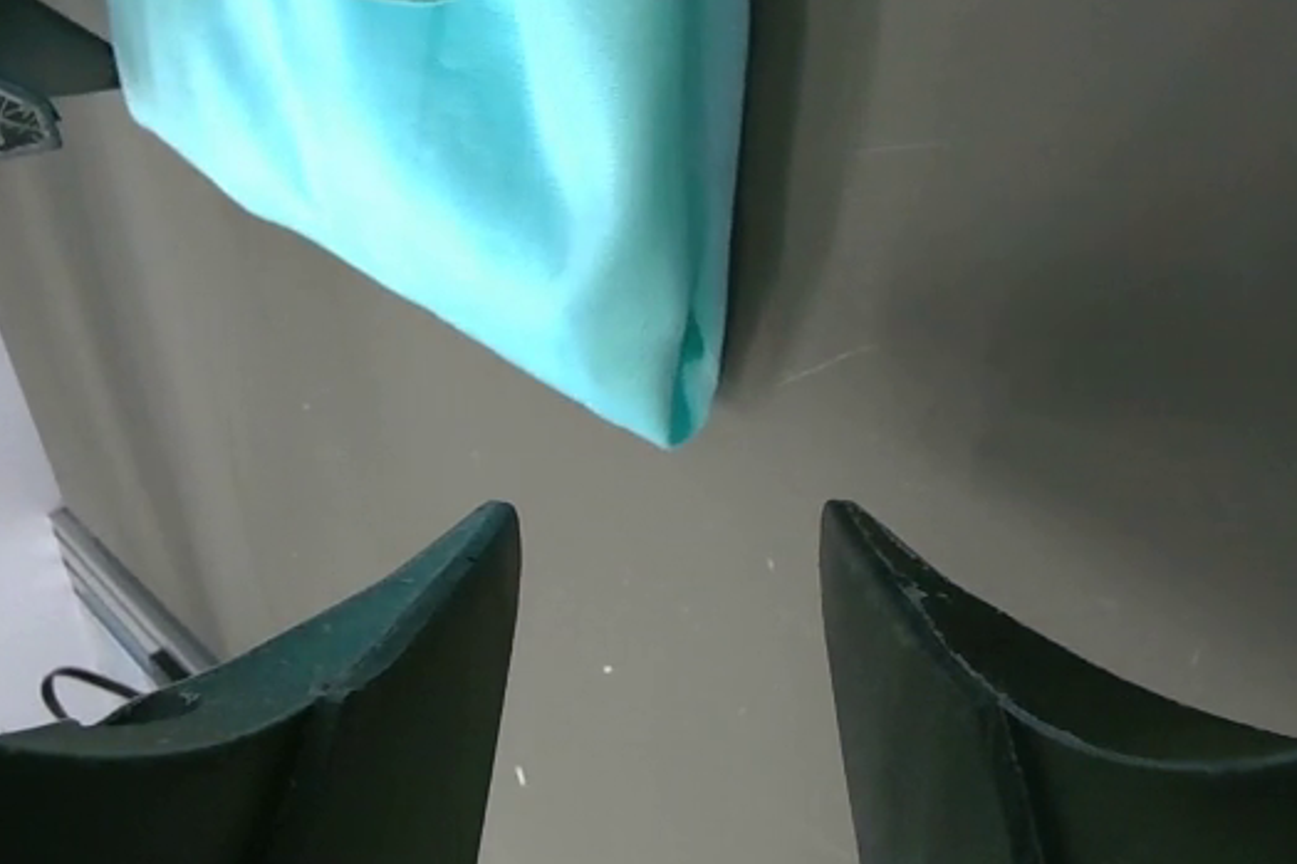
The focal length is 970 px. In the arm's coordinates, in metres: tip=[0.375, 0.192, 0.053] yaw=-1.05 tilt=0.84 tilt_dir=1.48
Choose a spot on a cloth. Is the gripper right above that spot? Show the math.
Cloth: pixel (305, 38)
Going straight down, the gripper lands at: (813, 435)
Error right in the picture: about -0.103 m
Error up in the picture: about 0.064 m
Picture right, in the arm's axes = (cos(yaw), sin(yaw)) = (cos(-1.05), sin(-1.05)) = (0.498, -0.867)
Picture up, in the arm's axes = (-sin(yaw), cos(yaw)) = (0.867, 0.498)
Move = error right * picture right + error up * picture up = -0.103 * (0.498, -0.867) + 0.064 * (0.867, 0.498) = (0.004, 0.121) m
New position = tip + move = (0.375, 0.192) + (0.004, 0.121) = (0.379, 0.313) m
Distance to move = sqrt(0.004^2 + 0.121^2) = 0.121 m
Lined up (within 0.02 m)? 0.121 >= 0.02, so no
